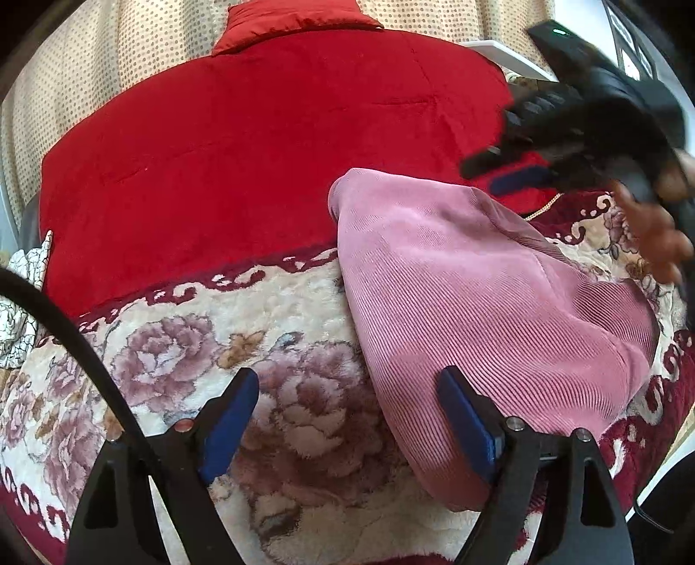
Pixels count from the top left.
The spot at pixel 395,99 is at a depth of 42.2 centimetres.
The z-distance from the camera to the spot at pixel 171,213 is 39.1 centimetres.
How much farther the spot at pixel 456,156 is than the spot at pixel 434,320 from the camera: 29.7 centimetres.
The range from the camera to the pink garment seen at 478,295 is 14.2 centimetres.
